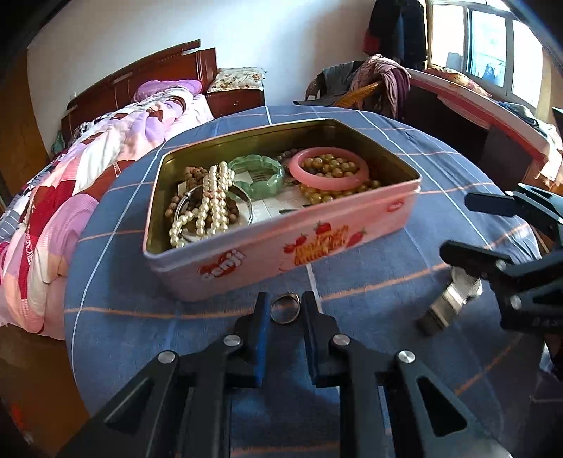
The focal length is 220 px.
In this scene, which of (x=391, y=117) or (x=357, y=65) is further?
(x=357, y=65)

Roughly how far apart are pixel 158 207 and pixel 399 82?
1.220 m

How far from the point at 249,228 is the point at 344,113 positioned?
376 mm

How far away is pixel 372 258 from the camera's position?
0.146m

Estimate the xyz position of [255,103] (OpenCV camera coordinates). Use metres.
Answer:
(-0.261, -1.270, 1.675)

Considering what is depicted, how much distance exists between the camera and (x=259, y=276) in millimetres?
134

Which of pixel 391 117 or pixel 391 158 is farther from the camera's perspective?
pixel 391 117

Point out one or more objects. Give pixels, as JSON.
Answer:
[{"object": "pale green jade-like bangle", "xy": [258, 174]}, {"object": "pink smooth bangle", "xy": [329, 169]}, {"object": "small silver metal ring", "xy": [285, 308]}]

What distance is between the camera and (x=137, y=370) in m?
0.088

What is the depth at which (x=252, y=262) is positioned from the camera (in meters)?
0.122

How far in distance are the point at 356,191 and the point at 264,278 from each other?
0.369 feet

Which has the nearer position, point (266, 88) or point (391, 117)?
point (391, 117)

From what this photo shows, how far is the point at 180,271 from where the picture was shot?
0.105 metres

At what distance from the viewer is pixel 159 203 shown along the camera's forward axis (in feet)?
0.477

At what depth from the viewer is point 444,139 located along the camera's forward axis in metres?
1.046

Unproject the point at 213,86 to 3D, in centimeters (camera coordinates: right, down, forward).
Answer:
(-63.5, -139.9, 149.7)

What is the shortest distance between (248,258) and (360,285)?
7.3 cm

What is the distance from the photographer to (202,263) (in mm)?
108
